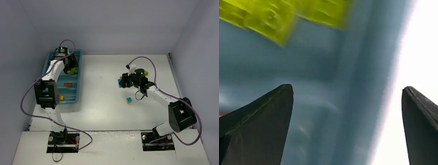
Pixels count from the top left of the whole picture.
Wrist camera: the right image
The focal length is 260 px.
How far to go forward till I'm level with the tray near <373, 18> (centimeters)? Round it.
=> Estimated 12 cm.
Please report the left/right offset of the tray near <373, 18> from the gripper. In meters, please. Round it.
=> 0.02 m right, roughly.
